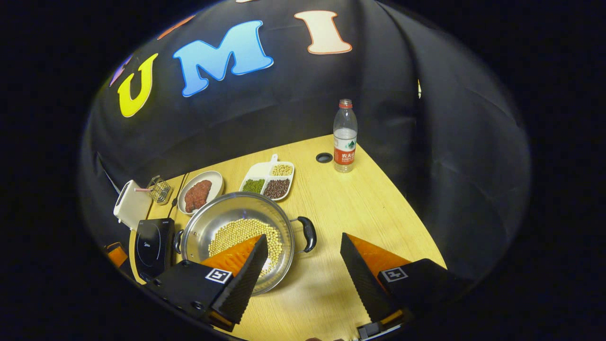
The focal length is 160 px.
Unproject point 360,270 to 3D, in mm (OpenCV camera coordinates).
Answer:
(40, 77, 82)

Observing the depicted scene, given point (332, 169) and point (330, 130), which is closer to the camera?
point (332, 169)

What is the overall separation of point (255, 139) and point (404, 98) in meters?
0.683

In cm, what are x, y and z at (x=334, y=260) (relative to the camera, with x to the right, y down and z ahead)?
(5.9, 18.8, 24.6)

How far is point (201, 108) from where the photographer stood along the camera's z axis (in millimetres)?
423

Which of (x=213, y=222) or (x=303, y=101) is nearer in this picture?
(x=213, y=222)

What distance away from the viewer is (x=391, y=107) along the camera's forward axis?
0.528 metres

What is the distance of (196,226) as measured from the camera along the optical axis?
274mm

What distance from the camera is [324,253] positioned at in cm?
26.2

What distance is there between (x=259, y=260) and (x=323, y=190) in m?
0.301

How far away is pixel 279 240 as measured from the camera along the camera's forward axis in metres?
0.273

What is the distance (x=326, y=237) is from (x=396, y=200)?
19.9cm

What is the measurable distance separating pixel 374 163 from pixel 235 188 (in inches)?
17.72

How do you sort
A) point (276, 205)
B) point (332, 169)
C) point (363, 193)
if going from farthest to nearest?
point (332, 169) > point (363, 193) > point (276, 205)

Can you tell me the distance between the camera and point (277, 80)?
42.9cm

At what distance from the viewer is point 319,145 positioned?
0.565 m

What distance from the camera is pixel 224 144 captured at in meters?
0.550
